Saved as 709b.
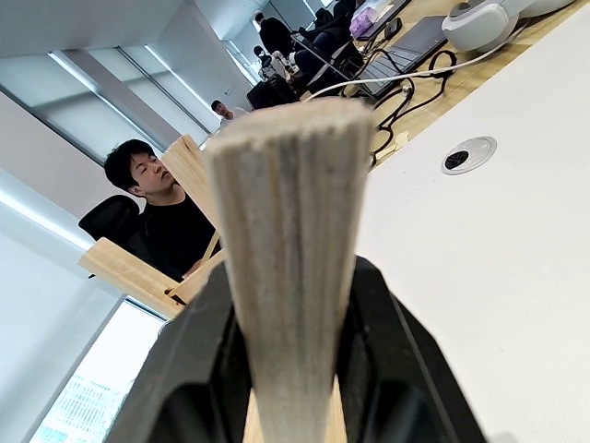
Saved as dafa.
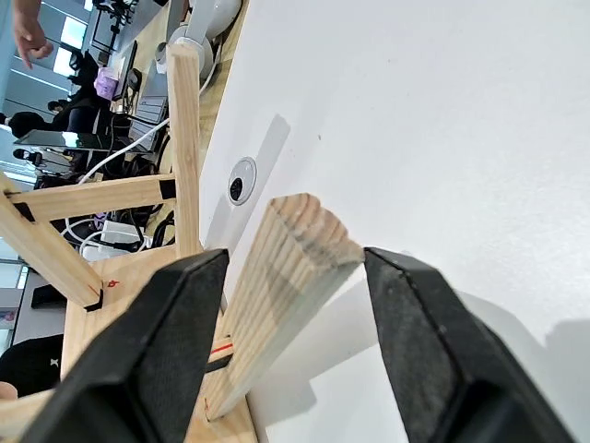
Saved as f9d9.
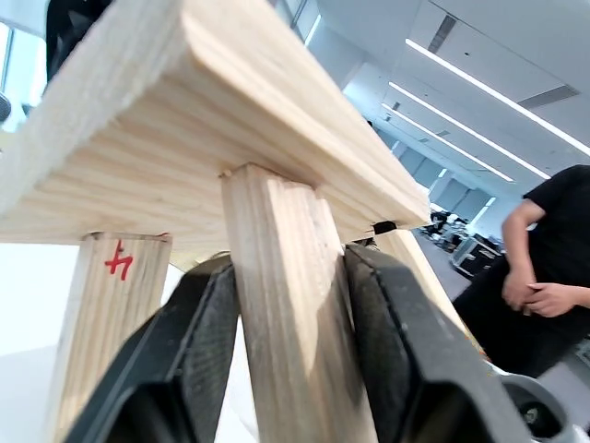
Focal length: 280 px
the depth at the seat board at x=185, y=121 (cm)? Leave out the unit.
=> 6.2
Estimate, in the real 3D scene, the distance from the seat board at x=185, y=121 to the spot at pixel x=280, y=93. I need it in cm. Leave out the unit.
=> 2.3
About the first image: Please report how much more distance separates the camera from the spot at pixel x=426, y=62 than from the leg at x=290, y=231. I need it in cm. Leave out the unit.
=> 56.6
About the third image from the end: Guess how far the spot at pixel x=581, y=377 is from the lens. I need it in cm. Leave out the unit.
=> 14.8
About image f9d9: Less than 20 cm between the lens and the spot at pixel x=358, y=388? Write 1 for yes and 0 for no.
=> 1
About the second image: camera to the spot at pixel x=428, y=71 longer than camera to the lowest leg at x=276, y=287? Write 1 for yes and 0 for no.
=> 1
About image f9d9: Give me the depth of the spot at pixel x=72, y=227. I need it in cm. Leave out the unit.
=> 12.1
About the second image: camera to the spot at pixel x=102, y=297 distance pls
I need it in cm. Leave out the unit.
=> 29.3
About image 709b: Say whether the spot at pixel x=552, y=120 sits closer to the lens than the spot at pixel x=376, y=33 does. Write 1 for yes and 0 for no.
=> 1
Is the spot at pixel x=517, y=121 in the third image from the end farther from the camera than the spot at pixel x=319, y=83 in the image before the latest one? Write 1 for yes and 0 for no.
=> 1
